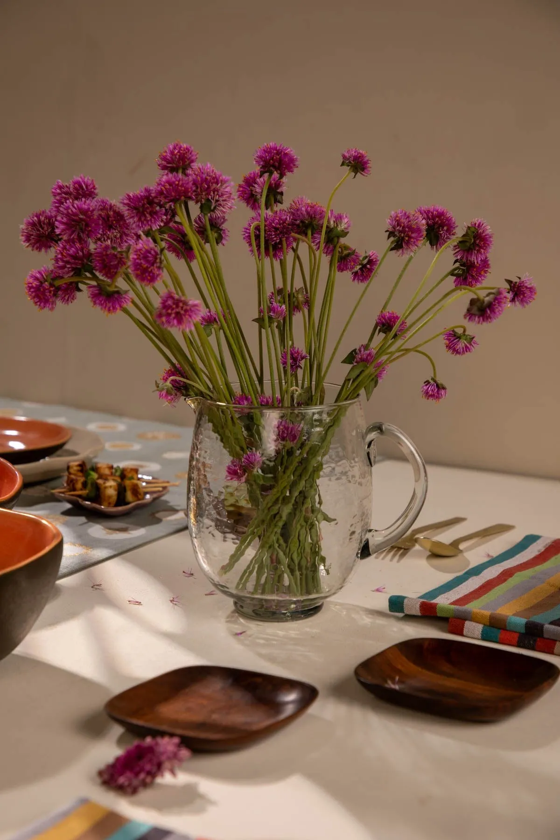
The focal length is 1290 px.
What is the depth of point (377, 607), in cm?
126.8
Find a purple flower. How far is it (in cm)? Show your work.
Location: (143, 764)
Endpoints: (101, 783), (185, 747)
Apparent span = sqrt((185 - 101)^2 + (783 - 747)^2) = 91 px
Actual span: about 6.7 cm
Depth = focal length * actual span / apparent span = 1290 * 6.7 / 91 = 95.0 cm
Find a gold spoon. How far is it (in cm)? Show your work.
Location: (457, 542)
Endpoints: (416, 544), (514, 526)
Apparent span = sqrt((514 - 416)^2 + (544 - 526)^2) = 100 px
Actual span: about 11.2 cm
Depth = focal length * actual span / apparent span = 1290 * 11.2 / 100 = 144.5 cm
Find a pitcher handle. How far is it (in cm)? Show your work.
Location: (417, 491)
Endpoints: (392, 543), (399, 429)
Apparent span = sqrt((399 - 392)^2 + (543 - 429)^2) = 114 px
Actual span: about 10.8 cm
Depth = focal length * actual span / apparent span = 1290 * 10.8 / 114 = 122.2 cm
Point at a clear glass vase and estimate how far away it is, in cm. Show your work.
Location: (286, 502)
Endpoints: (217, 588), (360, 403)
Apparent span = sqrt((360 - 217)^2 + (588 - 403)^2) = 234 px
Actual span: about 21.2 cm
Depth = focal length * actual span / apparent span = 1290 * 21.2 / 234 = 116.9 cm
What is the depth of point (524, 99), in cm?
185.5
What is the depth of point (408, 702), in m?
1.038
